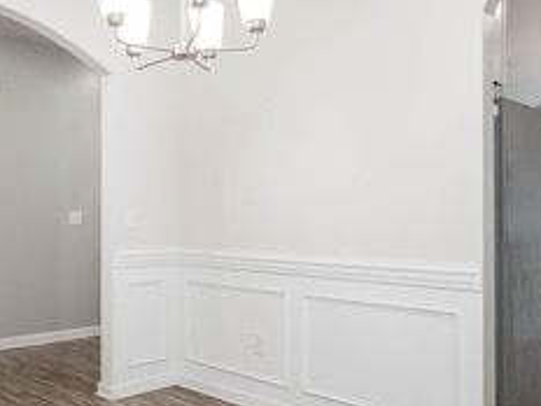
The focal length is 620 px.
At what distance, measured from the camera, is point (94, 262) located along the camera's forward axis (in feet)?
20.9

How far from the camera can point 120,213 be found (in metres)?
4.28

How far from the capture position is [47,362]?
5.12 m

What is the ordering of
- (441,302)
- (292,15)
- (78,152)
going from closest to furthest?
(441,302), (292,15), (78,152)

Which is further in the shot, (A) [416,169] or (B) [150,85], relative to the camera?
(B) [150,85]

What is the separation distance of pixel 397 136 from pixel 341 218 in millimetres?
571

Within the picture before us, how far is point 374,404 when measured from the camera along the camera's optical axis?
361cm

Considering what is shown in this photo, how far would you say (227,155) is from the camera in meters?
4.36

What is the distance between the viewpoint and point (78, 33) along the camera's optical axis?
401 centimetres

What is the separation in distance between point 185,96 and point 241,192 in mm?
953

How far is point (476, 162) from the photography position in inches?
128

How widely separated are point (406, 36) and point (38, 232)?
403cm

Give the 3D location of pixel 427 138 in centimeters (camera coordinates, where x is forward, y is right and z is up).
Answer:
(341, 78, 33)

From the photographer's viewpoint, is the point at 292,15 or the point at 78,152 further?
the point at 78,152

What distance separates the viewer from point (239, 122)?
4301 millimetres

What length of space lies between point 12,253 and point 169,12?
277 cm

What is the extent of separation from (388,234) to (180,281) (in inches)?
68.9

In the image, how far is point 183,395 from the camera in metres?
4.38

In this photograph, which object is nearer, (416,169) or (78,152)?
(416,169)

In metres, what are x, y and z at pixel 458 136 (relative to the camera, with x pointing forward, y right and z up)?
(3.31, 0.90, 0.33)

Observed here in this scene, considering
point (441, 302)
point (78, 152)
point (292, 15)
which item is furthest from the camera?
point (78, 152)

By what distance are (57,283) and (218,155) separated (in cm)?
265

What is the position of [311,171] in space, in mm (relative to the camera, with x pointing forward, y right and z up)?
(3887, 214, 194)
